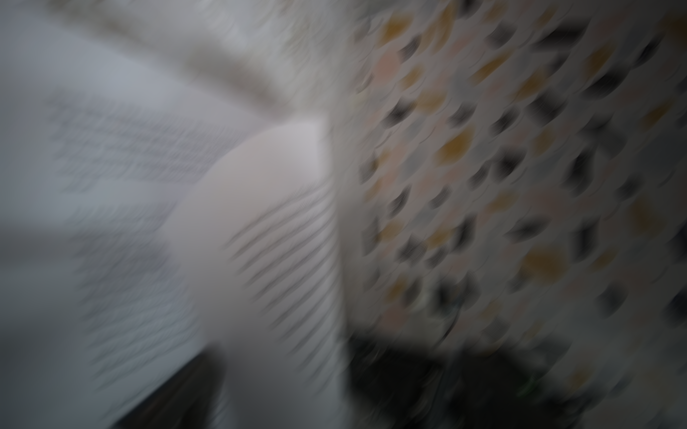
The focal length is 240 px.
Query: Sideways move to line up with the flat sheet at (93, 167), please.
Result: Left 103 mm.
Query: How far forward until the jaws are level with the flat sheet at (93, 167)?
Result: 43 mm.
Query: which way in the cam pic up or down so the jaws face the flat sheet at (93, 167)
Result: Up.
